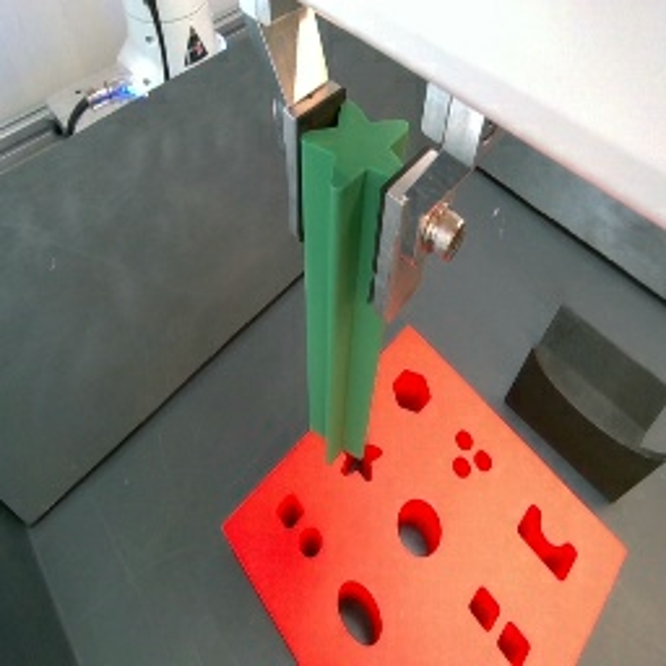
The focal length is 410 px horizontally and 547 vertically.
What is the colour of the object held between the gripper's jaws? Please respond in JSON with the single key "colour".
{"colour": "green"}
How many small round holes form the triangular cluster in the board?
There are three small round holes in the triangular cluster.
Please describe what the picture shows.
The picture shows a robotic gripper holding a long, star-shaped piece upright above a flat board with variously shaped holes, with a dark block with a curved face resting nearby on a grey surface.
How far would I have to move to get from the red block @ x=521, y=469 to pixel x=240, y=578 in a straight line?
0.256 m
